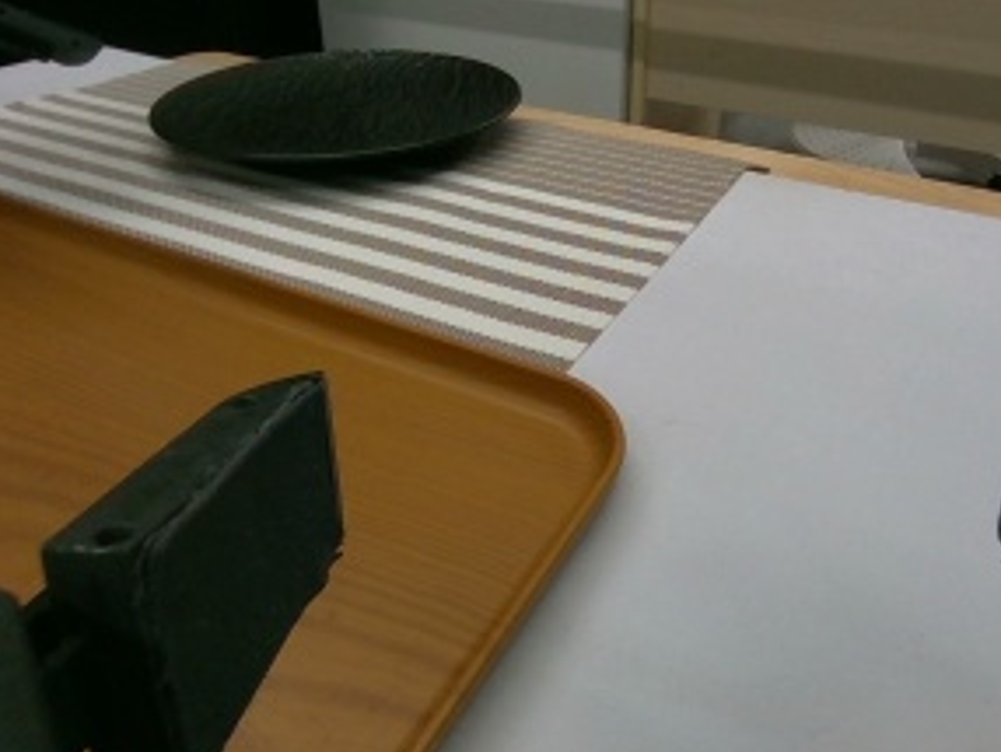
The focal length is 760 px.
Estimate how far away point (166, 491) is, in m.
0.065
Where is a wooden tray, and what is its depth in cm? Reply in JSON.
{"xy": [54, 348], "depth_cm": 26.3}
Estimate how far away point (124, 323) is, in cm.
27.7
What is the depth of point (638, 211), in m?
0.374
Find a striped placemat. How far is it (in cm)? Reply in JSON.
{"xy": [502, 250], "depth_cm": 33.8}
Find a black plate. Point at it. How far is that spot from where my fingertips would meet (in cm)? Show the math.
Where the fingertips would meet: at (660, 396), depth: about 11.2 cm
Black plate: at (337, 106), depth: about 46.9 cm
Forward = object depth - fingertip depth = 46.9 - 11.2 = 35.7 cm
Right of the fingertips: about -17.1 cm
Down from the fingertips: about -15.9 cm
Total distance = sqrt(forward^2 + right^2 + down^2) = sqrt(35.7^2 + (-17.1)^2 + (-15.9)^2) = 42.7 cm
